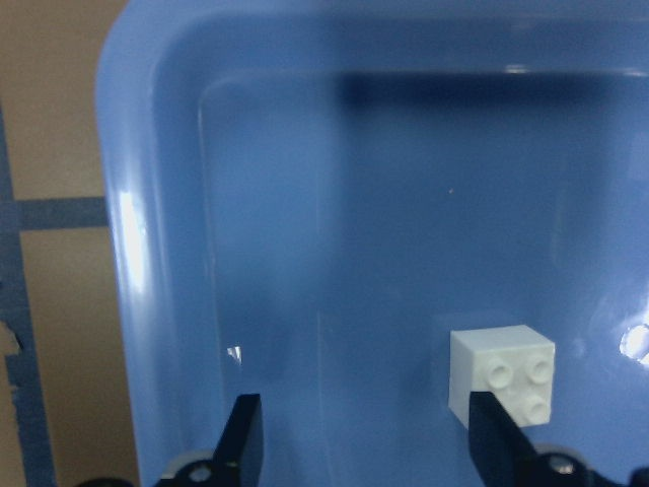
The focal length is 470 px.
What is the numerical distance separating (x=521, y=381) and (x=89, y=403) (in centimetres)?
15.3

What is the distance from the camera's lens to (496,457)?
126 millimetres

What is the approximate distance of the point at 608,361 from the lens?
198 millimetres

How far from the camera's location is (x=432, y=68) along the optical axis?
16.1 centimetres

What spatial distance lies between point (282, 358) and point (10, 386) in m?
0.093

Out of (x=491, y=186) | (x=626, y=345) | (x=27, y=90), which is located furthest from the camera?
(x=626, y=345)

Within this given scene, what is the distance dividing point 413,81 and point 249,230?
0.250 feet

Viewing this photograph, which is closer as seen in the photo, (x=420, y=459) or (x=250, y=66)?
(x=250, y=66)

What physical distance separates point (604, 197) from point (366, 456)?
0.454 ft

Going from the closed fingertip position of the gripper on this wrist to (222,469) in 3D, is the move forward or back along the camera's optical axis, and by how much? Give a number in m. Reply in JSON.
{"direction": "back", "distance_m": 0.050}

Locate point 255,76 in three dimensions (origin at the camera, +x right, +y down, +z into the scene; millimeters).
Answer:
(-23, -55, 152)

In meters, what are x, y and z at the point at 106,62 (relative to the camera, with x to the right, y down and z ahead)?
(-0.055, -0.046, 0.118)

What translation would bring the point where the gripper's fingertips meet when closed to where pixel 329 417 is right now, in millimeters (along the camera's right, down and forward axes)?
(-12, 9, 21)

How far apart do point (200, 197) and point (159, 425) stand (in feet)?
0.235

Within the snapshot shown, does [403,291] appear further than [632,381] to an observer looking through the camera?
No

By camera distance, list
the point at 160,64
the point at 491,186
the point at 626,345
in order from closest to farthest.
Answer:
the point at 160,64, the point at 491,186, the point at 626,345

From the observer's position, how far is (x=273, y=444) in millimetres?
179

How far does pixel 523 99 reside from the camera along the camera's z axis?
0.558 ft

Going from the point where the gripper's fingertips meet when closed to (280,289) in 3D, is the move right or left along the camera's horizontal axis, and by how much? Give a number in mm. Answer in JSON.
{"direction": "left", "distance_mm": 29}

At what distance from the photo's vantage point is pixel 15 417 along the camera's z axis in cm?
16.2

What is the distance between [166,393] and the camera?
13.9 cm

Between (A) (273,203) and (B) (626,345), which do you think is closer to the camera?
(A) (273,203)

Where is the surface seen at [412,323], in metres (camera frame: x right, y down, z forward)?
(0.032, 0.030, 0.180)

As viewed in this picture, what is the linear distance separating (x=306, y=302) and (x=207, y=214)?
47 millimetres

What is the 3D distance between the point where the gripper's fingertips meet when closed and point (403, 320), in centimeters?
3.8

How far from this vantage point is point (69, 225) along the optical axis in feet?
0.504

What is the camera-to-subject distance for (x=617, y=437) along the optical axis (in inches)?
8.16
